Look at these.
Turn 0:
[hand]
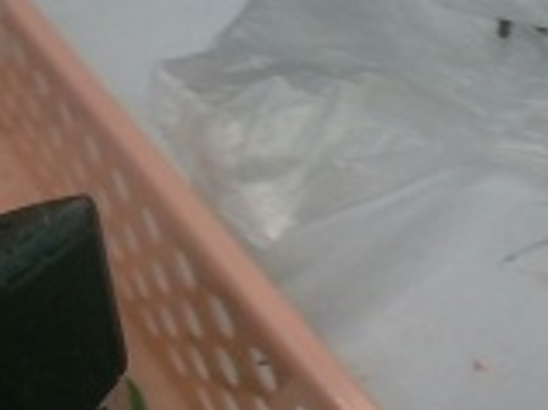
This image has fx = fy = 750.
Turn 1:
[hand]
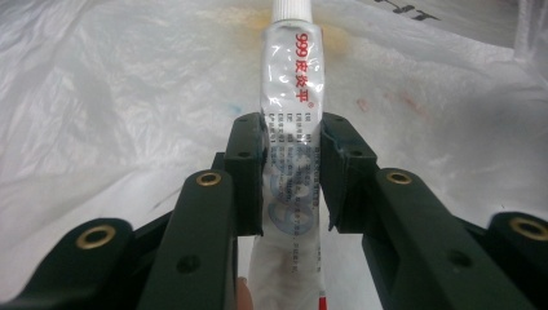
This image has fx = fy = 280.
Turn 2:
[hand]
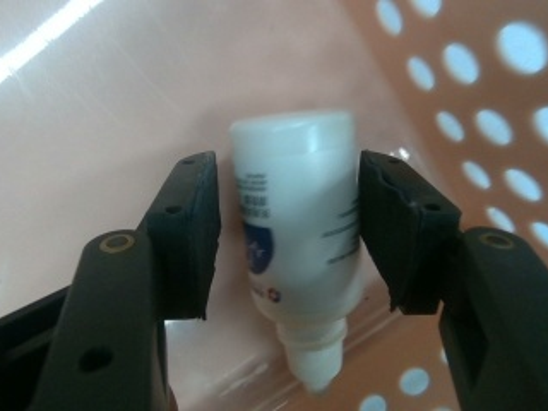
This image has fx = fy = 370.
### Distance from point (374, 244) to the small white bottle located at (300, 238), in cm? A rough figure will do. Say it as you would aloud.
two centimetres

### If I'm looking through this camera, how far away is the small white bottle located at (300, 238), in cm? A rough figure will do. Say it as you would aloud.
nine centimetres

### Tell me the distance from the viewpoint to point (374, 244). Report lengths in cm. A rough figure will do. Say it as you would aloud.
nine centimetres

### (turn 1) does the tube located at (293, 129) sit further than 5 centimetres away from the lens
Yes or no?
yes

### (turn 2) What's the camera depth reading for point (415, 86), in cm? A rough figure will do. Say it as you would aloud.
nine centimetres

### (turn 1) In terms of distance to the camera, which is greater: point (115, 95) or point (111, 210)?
point (115, 95)

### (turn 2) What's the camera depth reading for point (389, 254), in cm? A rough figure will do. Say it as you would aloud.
nine centimetres

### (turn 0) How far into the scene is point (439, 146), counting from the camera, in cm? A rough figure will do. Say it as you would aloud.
twenty-eight centimetres

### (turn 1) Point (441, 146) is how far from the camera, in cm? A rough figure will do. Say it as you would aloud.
twenty-two centimetres

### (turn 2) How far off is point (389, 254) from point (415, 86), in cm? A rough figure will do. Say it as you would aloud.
four centimetres

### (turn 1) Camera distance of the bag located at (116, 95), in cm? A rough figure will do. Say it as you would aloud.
twenty-one centimetres

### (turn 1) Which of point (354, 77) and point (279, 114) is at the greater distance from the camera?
point (354, 77)

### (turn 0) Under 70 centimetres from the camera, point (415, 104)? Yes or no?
yes

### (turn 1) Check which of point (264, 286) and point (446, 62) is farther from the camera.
point (446, 62)

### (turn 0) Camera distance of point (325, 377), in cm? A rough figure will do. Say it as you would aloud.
twelve centimetres

